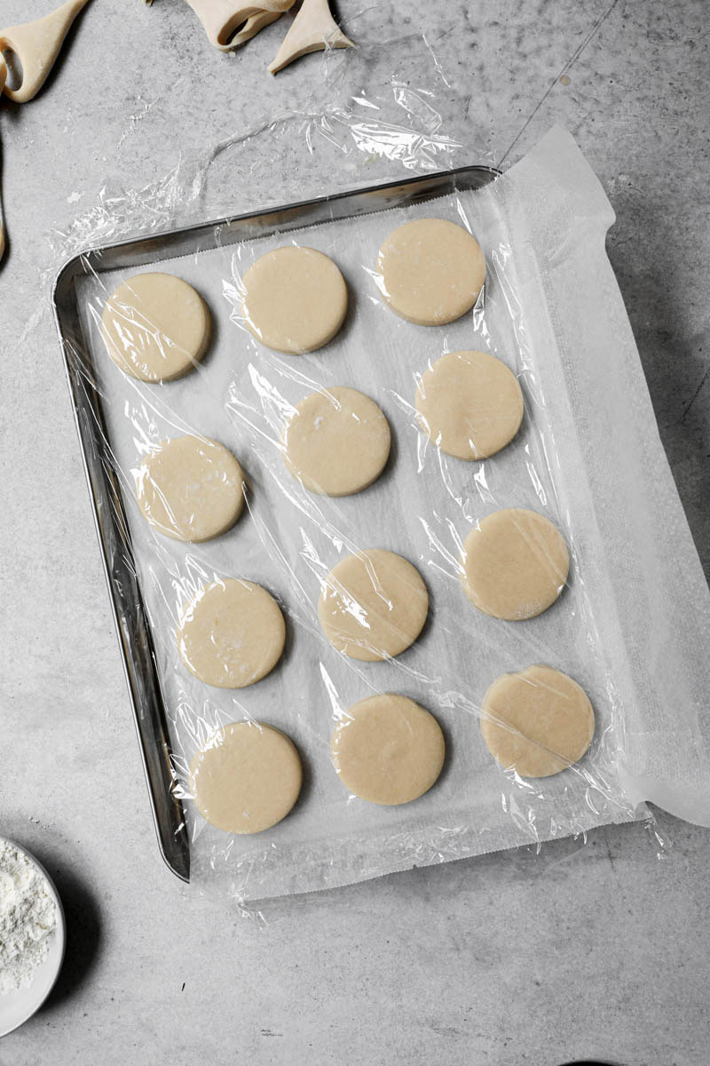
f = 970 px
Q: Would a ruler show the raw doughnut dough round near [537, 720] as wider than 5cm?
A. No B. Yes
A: B
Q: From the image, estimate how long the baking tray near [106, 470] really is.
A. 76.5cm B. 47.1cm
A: B
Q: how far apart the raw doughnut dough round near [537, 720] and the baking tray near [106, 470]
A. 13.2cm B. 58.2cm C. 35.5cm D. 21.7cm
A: C
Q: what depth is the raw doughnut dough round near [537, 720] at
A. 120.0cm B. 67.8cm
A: B
